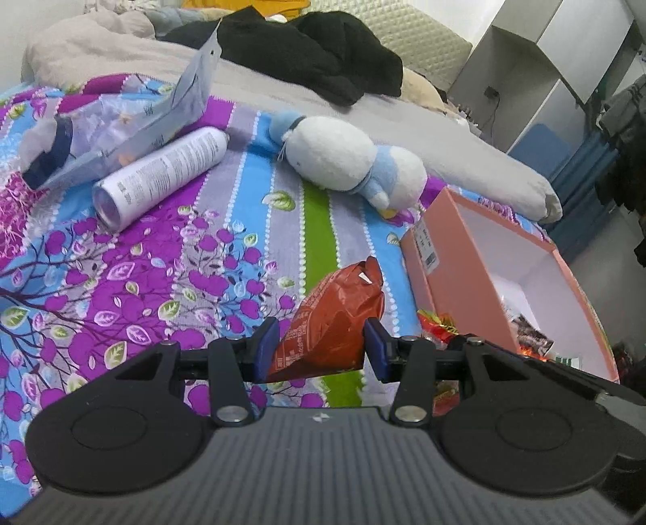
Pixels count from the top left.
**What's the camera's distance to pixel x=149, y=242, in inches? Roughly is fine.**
11 in

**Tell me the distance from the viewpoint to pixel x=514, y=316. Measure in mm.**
434 mm

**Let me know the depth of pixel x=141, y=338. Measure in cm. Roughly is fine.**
21 cm

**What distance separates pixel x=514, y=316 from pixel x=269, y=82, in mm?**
662 mm

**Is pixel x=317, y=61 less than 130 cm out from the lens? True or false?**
true

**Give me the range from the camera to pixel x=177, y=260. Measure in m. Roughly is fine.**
0.28 m

